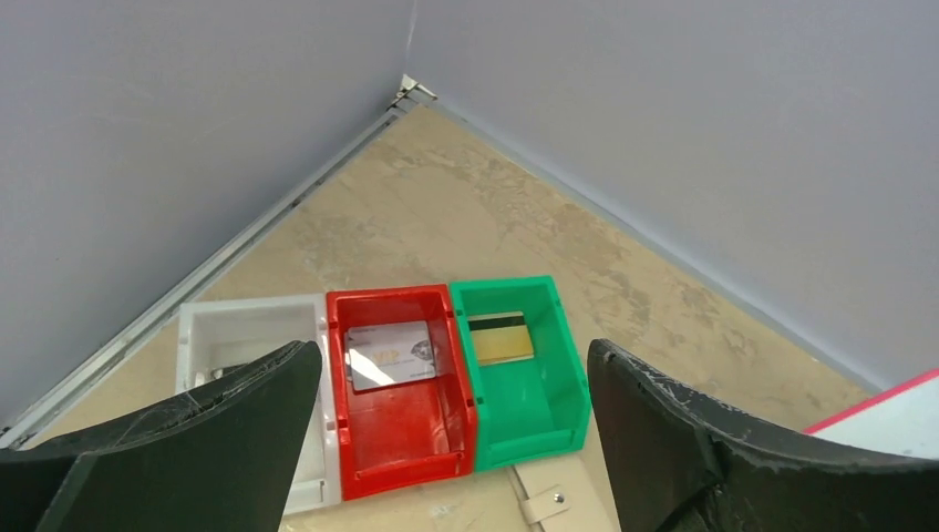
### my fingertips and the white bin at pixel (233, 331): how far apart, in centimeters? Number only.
37.7

